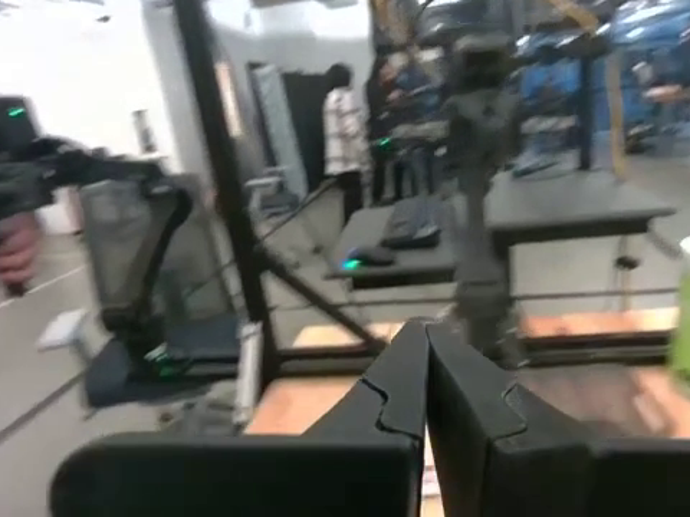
Find the distance between the surface at 214,243 and the surface at 444,221. Give it in metres. -> Just about 0.968 metres.
Find the distance between the surface at 600,138 and the surface at 482,39. Give it in metres. -> Just about 0.884 metres.
Find the distance between the surface at 528,233 and the surface at 584,68. Give it in metres. -> Just about 0.442 metres.
farther from camera: the surface at 214,243 or the surface at 584,68? -> Probably the surface at 214,243.
Which is further off, the surface at 528,233 or the surface at 600,138? -> It would be the surface at 600,138.
Give the depth of the surface at 444,221 relative to the camera. Give it in metres. -> I'd estimate 1.151 metres.
Can you tell if the surface at 670,68 is more than 2.6 metres away from the camera? -> Yes
